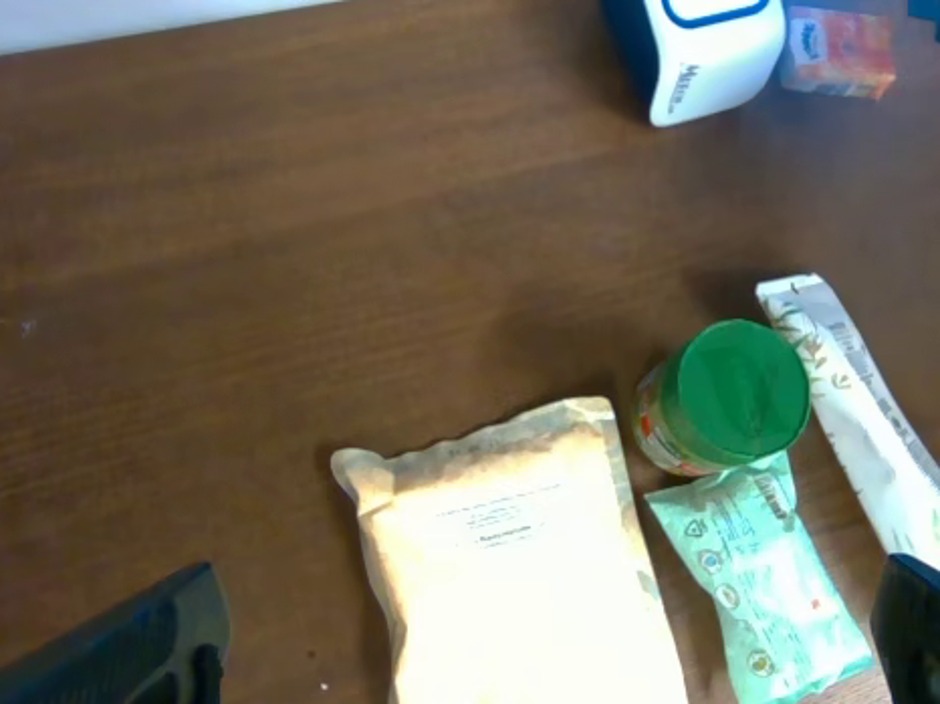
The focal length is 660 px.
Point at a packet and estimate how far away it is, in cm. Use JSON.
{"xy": [505, 551], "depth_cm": 32.4}
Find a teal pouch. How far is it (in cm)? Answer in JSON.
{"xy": [797, 648], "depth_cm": 32.1}
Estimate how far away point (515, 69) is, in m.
0.427
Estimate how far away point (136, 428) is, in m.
0.334
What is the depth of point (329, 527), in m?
0.336
